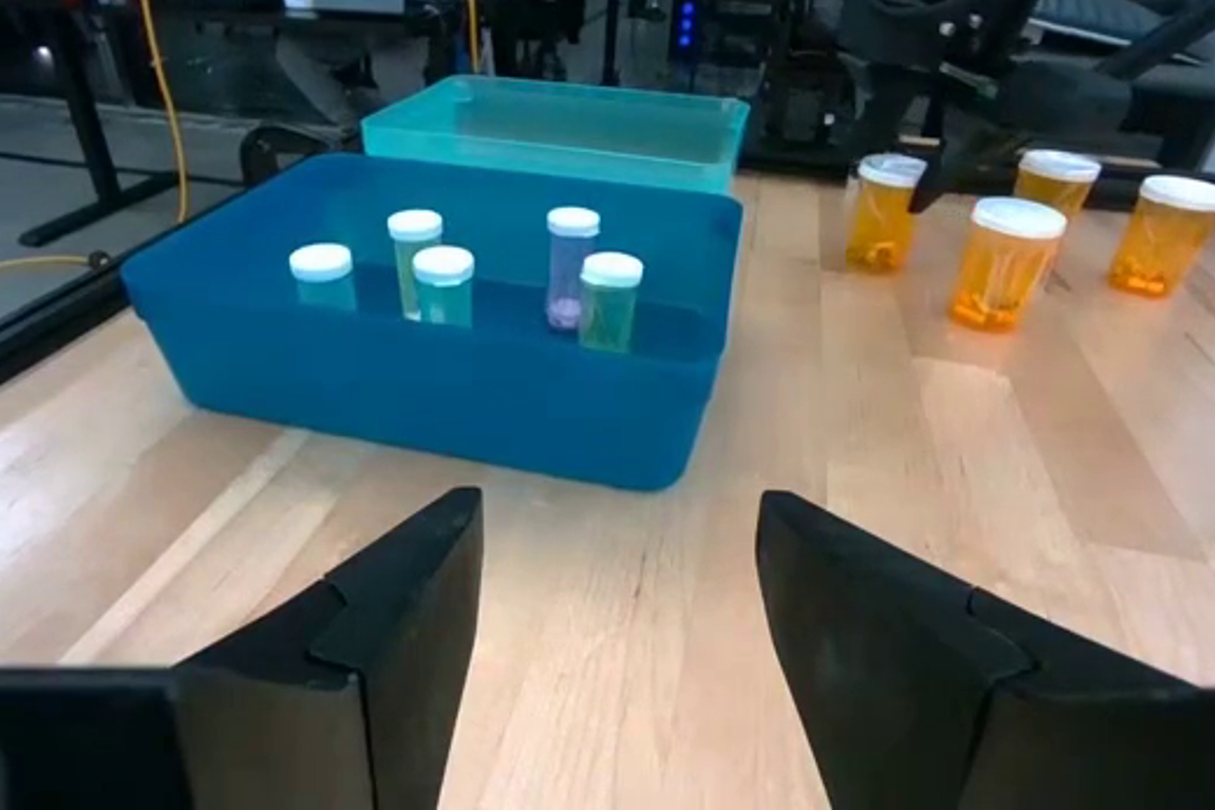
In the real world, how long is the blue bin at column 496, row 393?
Approximately 29.4cm
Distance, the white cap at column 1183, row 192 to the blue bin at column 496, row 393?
Approximately 44.9cm
